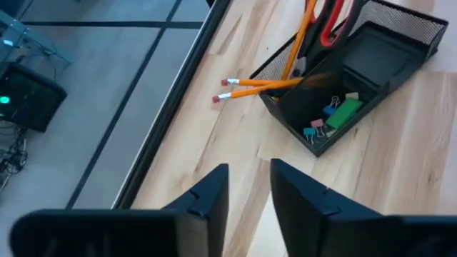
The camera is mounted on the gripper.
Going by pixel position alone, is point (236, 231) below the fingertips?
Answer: yes
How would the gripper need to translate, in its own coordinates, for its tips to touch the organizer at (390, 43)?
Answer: right by 21.9 cm, up by 6.0 cm and forward by 25.5 cm
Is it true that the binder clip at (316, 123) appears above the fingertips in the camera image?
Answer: yes
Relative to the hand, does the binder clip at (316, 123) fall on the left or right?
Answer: right
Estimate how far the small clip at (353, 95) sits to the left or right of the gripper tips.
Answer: right by 15.5 cm
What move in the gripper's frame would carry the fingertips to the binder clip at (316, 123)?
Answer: right by 11.1 cm, down by 4.6 cm and forward by 21.3 cm
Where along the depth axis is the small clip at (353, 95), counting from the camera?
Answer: 31.1 cm
